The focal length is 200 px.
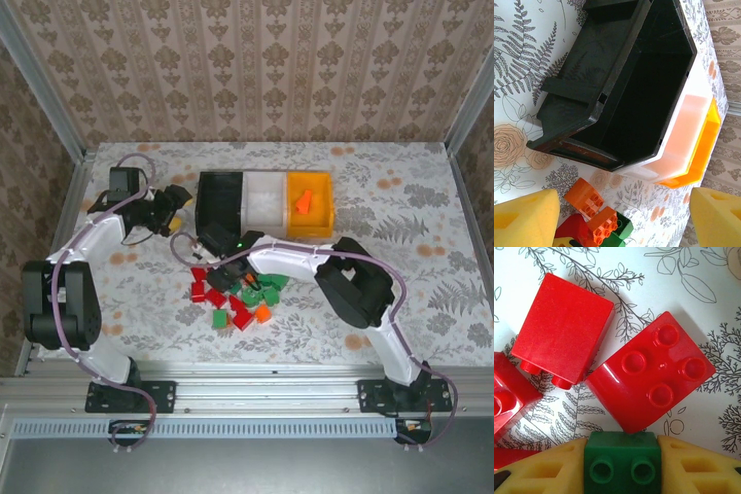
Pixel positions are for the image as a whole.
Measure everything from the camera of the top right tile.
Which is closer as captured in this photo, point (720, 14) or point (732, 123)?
point (720, 14)

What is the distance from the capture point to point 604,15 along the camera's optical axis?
0.187 meters

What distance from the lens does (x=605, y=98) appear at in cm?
14.3

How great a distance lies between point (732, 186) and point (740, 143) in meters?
0.174

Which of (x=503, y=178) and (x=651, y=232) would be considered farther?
(x=651, y=232)

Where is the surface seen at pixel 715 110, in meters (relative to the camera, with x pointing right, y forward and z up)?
(0.185, 0.372, 0.024)

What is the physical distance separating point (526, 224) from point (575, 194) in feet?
0.618

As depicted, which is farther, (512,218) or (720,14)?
(720,14)

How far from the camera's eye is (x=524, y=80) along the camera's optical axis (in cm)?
17.5

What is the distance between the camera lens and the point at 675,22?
0.657 feet

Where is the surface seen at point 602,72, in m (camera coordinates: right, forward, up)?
(-0.011, 0.157, 0.039)

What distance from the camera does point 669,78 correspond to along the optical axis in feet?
0.809

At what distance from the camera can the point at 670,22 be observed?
0.663ft

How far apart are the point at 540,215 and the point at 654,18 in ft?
0.668

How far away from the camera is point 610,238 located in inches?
12.37

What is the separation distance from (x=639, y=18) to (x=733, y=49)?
47.6 cm

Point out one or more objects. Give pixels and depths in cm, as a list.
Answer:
- black bin [624, 77]: 27.1 cm

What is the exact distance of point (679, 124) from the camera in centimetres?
35.8
